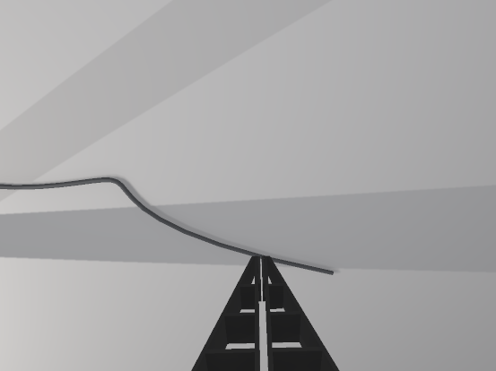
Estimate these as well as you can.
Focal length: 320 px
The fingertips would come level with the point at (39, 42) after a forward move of 10.8 centimeters.
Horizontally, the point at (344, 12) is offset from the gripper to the right.
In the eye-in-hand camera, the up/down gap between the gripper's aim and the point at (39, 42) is 10.9 centimeters up.
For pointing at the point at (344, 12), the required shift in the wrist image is up.
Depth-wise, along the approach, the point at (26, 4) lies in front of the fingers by 10.8 centimeters.
